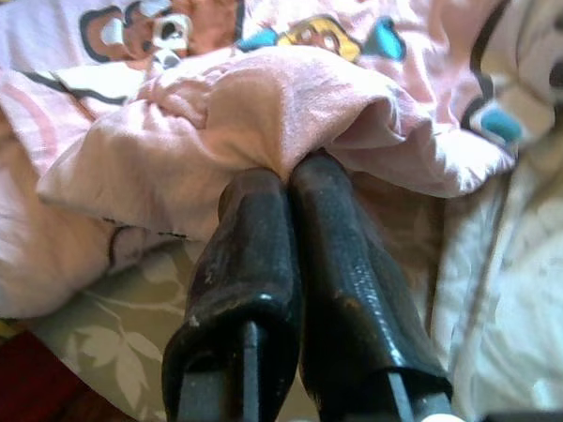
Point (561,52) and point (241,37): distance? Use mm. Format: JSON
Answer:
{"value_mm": 288}
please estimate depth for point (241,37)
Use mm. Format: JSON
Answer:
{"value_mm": 400}
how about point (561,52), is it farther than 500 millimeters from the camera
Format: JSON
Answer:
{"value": false}
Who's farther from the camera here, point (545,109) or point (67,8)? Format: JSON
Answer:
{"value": "point (67,8)"}
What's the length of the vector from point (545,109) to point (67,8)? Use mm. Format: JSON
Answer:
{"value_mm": 492}
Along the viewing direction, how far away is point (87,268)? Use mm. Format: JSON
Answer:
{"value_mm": 253}
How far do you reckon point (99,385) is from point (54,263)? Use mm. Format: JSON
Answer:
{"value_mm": 111}
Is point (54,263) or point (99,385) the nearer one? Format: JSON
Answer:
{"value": "point (54,263)"}
